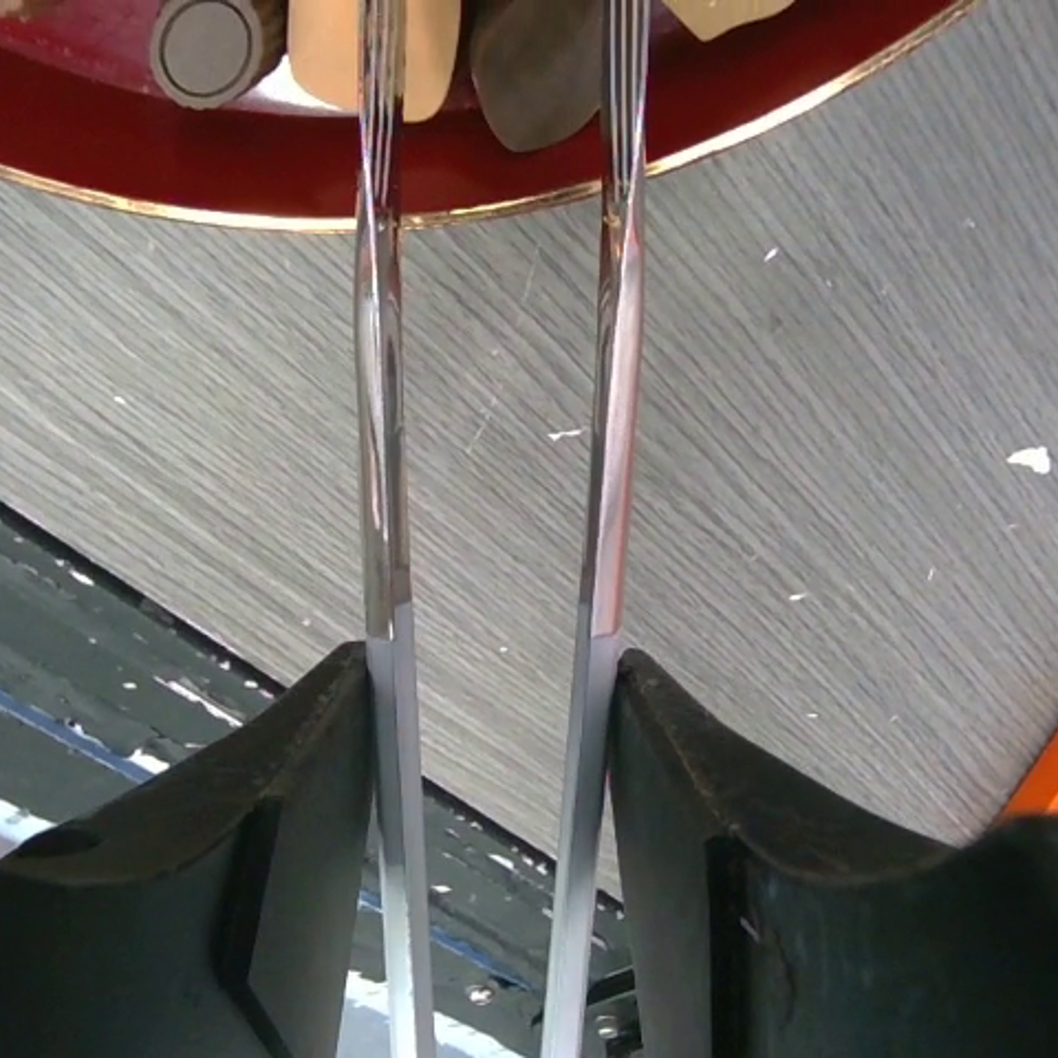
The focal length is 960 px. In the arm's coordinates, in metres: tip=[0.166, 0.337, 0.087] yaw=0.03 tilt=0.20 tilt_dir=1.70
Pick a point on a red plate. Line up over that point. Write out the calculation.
Red plate: at (27, 98)
Going straight down, the gripper lands at: (498, 404)
Error right in the image: about -0.077 m
Error up in the image: about 0.066 m
Image right, in the arm's axes = (cos(yaw), sin(yaw)) = (cos(0.03), sin(0.03)) = (1.000, 0.030)
Image up, in the arm's axes = (-sin(yaw), cos(yaw)) = (-0.030, 1.000)
Move = error right * image right + error up * image up = -0.077 * (1.000, 0.030) + 0.066 * (-0.030, 1.000) = (-0.079, 0.064) m
Target = tip + move = (0.166, 0.337) + (-0.079, 0.064) = (0.087, 0.401) m
Length of the move = sqrt((-0.079)^2 + 0.064^2) = 0.102 m
Lined up already (within 0.02 m)? 0.102 >= 0.02, so no
